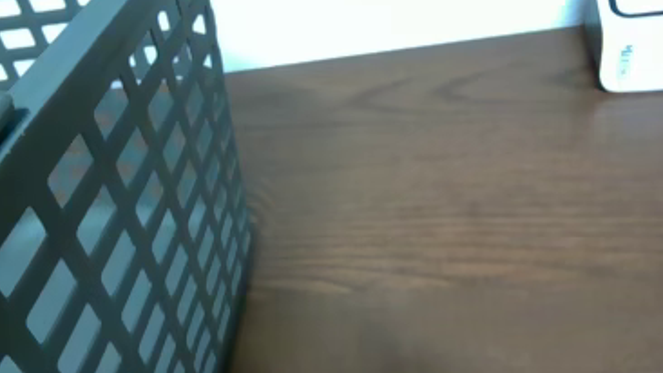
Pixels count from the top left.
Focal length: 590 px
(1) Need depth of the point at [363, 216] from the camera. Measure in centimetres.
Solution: Approx. 48.5cm
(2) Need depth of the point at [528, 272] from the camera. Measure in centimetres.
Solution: Approx. 42.1cm
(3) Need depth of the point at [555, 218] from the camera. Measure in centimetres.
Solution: Approx. 45.6cm
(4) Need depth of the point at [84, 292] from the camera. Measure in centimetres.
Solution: Approx. 19.2cm
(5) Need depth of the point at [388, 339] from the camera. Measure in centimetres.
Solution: Approx. 39.3cm
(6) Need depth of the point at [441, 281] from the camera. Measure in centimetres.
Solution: Approx. 42.5cm
